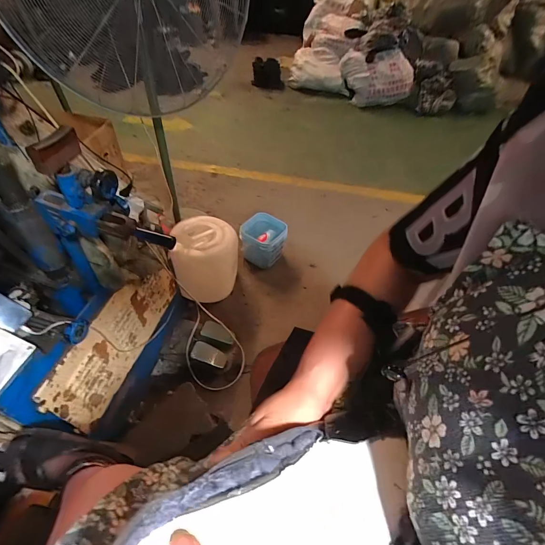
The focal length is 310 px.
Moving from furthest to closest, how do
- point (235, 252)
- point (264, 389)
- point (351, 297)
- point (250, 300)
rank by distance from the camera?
point (250, 300) > point (235, 252) > point (264, 389) > point (351, 297)

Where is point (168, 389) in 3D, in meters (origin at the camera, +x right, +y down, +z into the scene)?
(-0.428, 0.479, 1.271)

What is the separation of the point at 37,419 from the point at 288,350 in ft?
1.973

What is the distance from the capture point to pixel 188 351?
1.279 metres

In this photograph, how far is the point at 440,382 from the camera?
0.218 meters

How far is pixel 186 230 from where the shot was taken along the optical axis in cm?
138.5

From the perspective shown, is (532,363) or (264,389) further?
(264,389)

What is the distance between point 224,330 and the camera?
51.90 inches

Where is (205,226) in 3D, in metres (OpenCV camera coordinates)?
(-0.309, -0.212, 1.427)

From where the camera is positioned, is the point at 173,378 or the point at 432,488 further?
the point at 173,378

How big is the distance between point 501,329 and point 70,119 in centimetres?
142.4

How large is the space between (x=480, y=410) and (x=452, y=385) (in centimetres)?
2.2

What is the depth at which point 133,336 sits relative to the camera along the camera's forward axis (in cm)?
100.0

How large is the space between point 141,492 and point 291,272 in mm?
1434

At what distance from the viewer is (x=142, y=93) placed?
1314 millimetres

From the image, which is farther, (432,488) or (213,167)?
(213,167)

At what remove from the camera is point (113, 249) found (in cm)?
79.1

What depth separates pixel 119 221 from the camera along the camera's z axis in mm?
607

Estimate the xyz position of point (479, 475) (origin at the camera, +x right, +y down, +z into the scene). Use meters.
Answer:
(0.119, 0.117, 0.183)

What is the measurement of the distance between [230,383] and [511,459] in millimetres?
1216

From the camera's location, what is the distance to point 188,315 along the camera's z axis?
140.0cm

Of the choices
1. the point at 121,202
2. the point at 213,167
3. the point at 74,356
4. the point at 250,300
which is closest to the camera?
the point at 121,202

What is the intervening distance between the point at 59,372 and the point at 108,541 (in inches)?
23.22
